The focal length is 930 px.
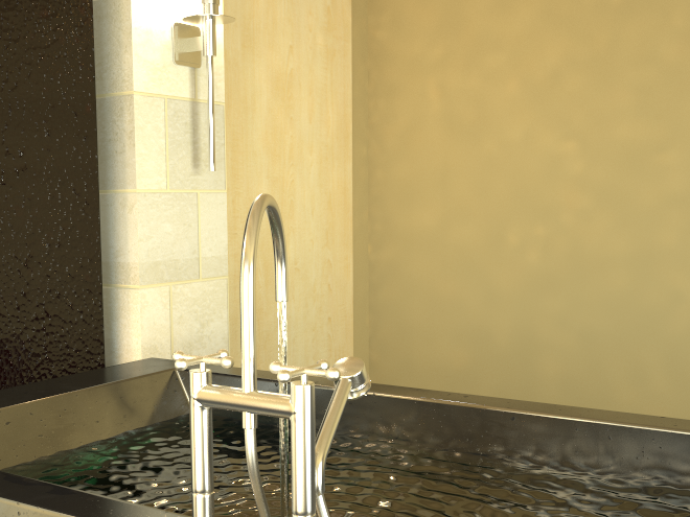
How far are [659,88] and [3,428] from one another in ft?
10.5

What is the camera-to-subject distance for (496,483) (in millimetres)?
1836

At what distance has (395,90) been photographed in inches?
188

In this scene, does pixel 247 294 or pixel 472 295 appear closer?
pixel 247 294

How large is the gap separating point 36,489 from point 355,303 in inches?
135

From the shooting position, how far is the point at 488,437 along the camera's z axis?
2013 millimetres

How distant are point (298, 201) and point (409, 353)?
106cm

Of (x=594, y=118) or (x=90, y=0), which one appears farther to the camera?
(x=594, y=118)

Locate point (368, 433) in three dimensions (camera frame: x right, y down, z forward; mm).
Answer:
(55, 413, 2169)

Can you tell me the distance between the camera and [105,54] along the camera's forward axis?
2.97 metres

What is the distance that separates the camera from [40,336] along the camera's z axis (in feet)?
8.65

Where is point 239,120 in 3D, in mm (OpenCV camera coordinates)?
(-444, -580, 3916)

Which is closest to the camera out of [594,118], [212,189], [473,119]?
[212,189]

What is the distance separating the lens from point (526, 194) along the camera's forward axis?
14.6ft

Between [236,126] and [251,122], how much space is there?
104 millimetres

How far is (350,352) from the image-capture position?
4752 mm

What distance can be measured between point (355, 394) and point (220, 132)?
2133 millimetres

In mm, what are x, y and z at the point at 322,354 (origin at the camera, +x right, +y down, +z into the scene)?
(-110, 471, 4521)

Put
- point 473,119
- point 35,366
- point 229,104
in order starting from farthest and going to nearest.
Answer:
point 473,119
point 229,104
point 35,366

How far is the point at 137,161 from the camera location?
294 centimetres

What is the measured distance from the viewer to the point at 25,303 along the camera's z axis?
259cm

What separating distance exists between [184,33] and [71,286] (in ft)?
3.12

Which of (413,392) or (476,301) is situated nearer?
(413,392)
